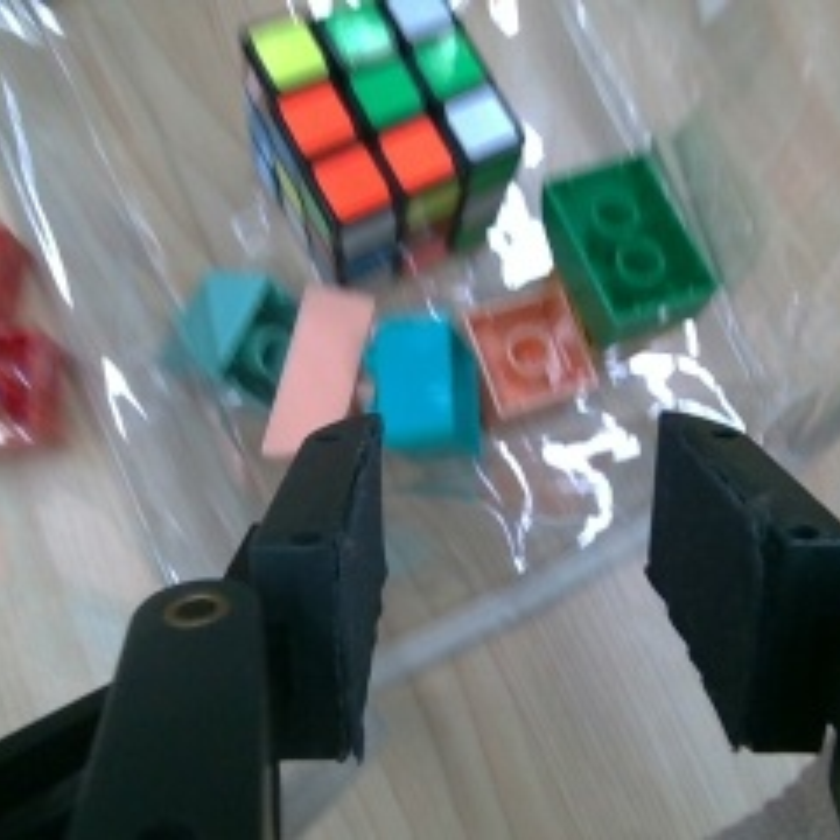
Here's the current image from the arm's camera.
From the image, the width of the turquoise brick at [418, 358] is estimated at 2.9 centimetres.
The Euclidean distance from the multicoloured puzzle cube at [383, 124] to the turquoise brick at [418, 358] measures 5.9 centimetres.
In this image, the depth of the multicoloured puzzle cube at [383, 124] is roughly 18.6 centimetres.
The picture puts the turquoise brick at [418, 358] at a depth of 20.3 centimetres.
